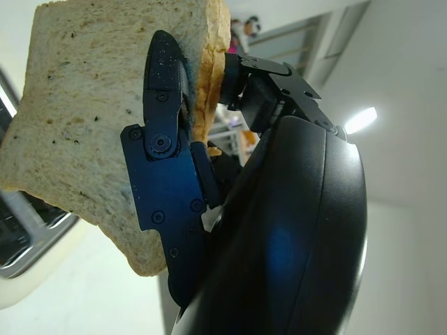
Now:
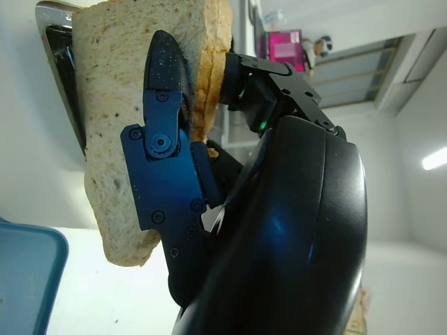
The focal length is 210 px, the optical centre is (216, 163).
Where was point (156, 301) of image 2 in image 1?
[113, 325]
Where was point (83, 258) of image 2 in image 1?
[13, 313]
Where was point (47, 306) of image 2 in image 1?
out of view
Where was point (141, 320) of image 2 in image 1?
out of view
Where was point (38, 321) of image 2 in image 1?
out of view
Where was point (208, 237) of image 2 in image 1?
on the gripper
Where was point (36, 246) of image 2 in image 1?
out of view
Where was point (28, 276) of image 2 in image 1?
out of view
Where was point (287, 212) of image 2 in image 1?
on the gripper
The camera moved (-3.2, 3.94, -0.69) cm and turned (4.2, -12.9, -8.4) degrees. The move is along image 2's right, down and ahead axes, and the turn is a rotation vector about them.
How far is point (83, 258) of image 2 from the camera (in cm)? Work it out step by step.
Same point in image 1: (13, 313)
Lens distortion: too large to triangulate
Estimated depth ≈ 30.2 cm
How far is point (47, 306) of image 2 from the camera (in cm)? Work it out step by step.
Same point in image 1: out of view, so can't triangulate
Estimated depth ≈ 25.6 cm
